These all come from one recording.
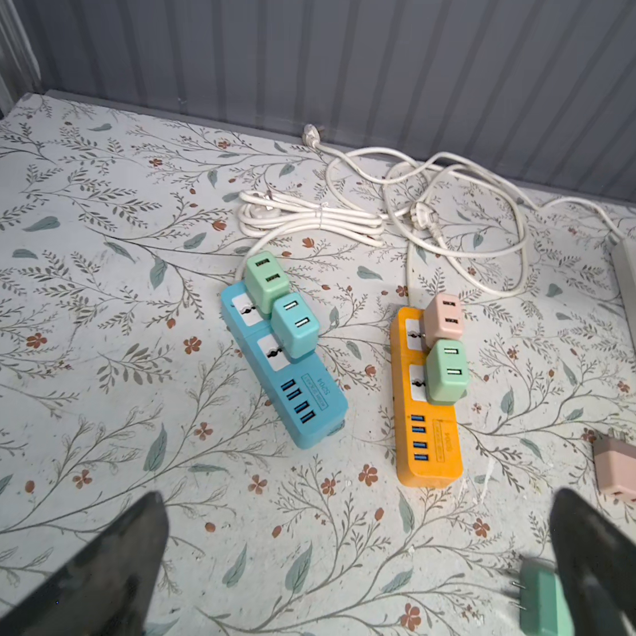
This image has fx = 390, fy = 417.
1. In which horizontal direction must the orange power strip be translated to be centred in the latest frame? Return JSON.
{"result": "left"}
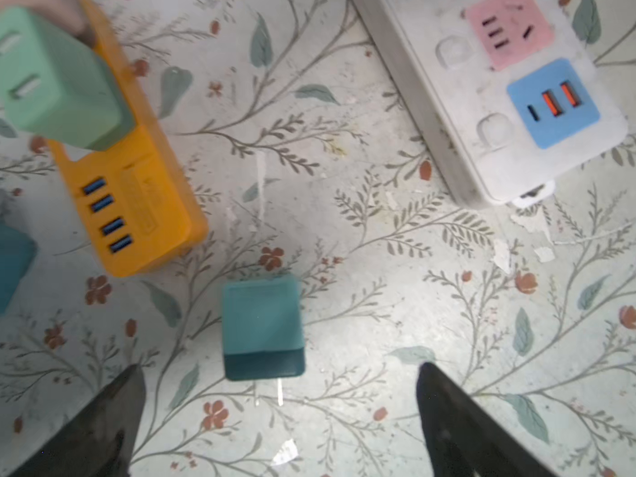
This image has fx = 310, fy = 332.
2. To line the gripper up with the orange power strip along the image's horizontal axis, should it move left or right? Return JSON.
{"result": "left"}
